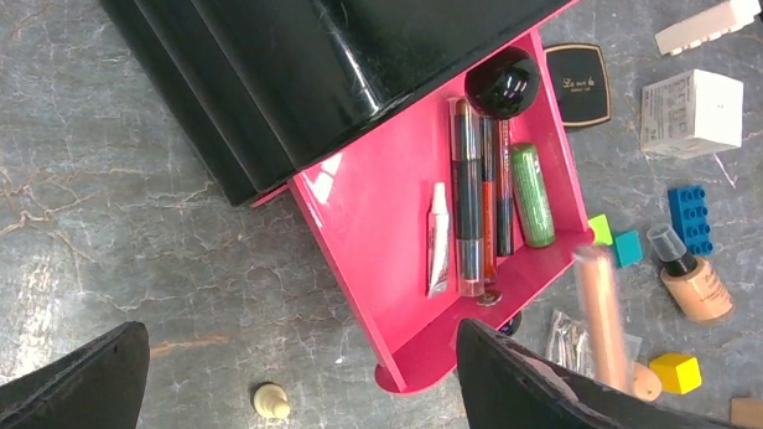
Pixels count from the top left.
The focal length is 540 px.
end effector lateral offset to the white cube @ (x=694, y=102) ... 12 inches right
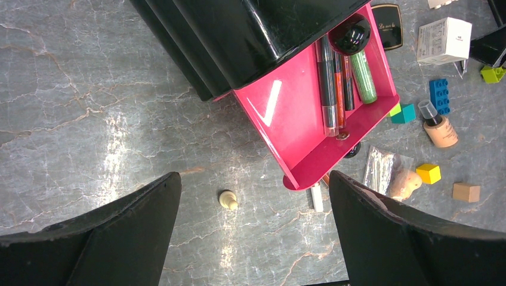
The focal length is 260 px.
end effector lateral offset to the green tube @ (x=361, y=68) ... 5 inches right
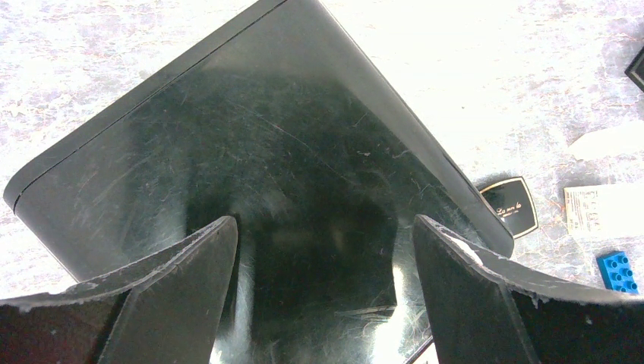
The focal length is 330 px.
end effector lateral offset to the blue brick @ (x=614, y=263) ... 14 inches right
